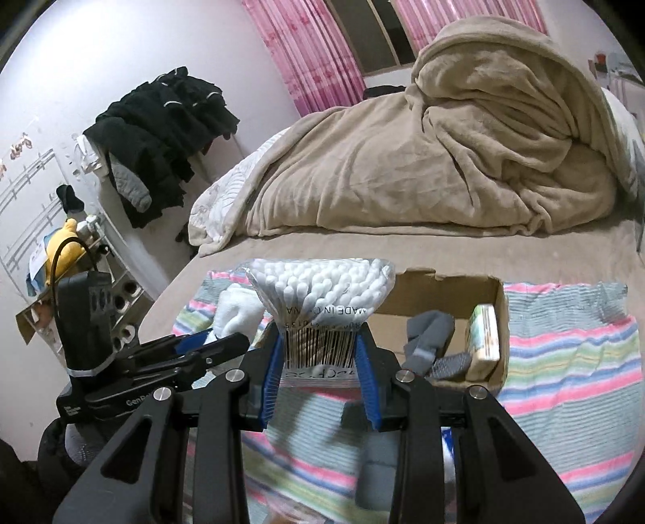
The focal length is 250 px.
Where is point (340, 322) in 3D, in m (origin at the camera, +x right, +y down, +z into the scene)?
(0.011, 0.028, 0.118)

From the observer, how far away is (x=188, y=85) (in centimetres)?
119.7

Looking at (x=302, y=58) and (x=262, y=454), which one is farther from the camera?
(x=302, y=58)

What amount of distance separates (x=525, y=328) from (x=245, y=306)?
12.41 inches

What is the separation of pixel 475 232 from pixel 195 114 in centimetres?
179.9

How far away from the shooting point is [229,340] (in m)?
0.180

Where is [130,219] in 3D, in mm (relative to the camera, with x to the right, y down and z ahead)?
(-1248, -295, 1286)

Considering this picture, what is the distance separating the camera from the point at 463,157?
1.122ft

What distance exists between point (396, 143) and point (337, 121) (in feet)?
1.012

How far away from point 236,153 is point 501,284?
2.120 meters

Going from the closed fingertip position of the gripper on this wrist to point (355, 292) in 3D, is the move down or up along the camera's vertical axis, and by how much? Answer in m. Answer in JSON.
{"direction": "up", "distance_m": 0.023}

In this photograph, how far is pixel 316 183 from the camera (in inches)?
20.36

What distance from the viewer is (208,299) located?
466 mm

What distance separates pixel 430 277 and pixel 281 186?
447 millimetres

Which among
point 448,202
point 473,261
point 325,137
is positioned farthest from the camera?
point 325,137

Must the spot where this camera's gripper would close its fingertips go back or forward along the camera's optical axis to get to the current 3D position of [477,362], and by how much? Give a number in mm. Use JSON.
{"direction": "forward", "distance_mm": 44}

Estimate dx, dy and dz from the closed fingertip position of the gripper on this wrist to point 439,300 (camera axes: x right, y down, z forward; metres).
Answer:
(0.137, 0.005, 0.129)

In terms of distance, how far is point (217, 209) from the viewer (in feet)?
2.484

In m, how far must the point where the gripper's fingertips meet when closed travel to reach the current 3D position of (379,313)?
0.204

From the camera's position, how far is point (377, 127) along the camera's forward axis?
20.72 inches

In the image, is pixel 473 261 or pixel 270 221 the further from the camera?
pixel 270 221

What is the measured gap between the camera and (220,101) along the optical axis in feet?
4.657

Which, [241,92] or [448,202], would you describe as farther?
[241,92]

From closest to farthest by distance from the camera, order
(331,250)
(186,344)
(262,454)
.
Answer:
(186,344)
(262,454)
(331,250)

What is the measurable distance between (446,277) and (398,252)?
0.656 ft

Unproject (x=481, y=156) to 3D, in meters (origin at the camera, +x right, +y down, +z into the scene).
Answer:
(0.275, -0.182, 0.323)

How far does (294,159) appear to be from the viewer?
64.6cm
